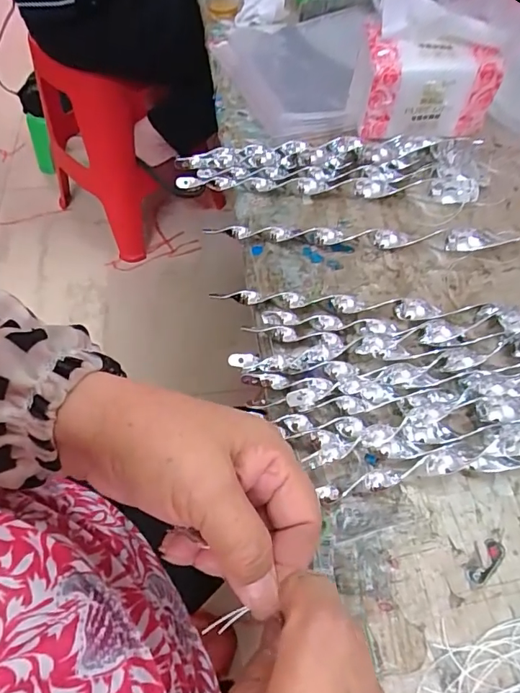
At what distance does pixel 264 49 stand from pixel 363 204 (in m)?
0.462

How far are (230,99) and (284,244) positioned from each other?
11.41 inches

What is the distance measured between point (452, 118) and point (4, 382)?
0.548 m

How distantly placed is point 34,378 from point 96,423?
37 mm

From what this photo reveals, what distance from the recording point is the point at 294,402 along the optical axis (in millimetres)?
317

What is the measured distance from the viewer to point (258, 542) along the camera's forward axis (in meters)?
0.179

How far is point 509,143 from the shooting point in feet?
1.786

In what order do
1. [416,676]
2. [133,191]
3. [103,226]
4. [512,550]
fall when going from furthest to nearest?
1. [103,226]
2. [133,191]
3. [512,550]
4. [416,676]

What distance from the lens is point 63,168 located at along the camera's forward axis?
135.3 cm

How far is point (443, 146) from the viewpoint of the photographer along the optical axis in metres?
0.477

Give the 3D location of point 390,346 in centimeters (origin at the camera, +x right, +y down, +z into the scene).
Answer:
(10.0, 0.0, 35.5)

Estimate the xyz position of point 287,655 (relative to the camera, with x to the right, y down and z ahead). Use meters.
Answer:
(0.008, 0.089, 0.134)

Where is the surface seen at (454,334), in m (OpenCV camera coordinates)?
(0.151, -0.009, 0.358)

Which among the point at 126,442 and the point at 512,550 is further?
the point at 512,550

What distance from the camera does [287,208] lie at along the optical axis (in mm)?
470

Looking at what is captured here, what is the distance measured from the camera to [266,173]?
48.0cm

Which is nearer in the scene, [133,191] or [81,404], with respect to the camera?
[81,404]

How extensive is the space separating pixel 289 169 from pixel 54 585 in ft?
1.371

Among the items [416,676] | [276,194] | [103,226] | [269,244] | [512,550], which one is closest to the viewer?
[416,676]

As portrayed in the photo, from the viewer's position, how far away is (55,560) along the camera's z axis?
22.4 cm

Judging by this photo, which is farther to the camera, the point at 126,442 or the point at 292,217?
the point at 292,217

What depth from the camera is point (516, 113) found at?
55.1 cm

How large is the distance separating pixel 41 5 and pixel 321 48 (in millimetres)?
659
